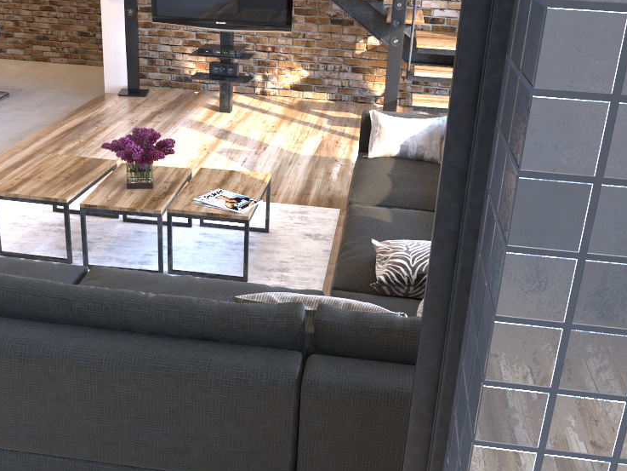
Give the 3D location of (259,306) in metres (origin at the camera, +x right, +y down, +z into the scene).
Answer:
(-0.15, 0.19, 2.08)

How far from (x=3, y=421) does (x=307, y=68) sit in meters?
5.69

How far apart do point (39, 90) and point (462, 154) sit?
26.6ft

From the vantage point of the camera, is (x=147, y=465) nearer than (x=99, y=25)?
Yes

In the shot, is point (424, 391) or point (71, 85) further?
point (71, 85)

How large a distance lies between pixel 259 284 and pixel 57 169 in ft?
5.62

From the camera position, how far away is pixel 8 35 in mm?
9333

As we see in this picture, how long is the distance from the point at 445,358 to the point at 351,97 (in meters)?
6.88

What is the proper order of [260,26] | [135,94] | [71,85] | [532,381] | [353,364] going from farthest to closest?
[71,85] → [135,94] → [260,26] → [353,364] → [532,381]

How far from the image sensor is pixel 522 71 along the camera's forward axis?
48cm

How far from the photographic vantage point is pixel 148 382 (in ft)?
6.60

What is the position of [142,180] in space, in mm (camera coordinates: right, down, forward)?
(-867, -276, 3800)

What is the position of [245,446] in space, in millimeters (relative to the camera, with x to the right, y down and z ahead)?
(-185, 572, 2055)

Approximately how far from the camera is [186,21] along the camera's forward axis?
634 cm

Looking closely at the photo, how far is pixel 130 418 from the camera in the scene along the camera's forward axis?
2064 millimetres

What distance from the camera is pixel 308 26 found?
23.5ft

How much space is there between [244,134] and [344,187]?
1.42m

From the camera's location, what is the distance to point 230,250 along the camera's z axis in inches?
159

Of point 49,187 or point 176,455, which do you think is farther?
point 49,187

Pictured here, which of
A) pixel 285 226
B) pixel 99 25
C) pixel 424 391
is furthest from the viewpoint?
pixel 99 25

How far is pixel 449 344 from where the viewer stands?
659 mm

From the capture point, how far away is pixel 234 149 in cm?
574

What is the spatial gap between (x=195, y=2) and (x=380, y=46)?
187cm
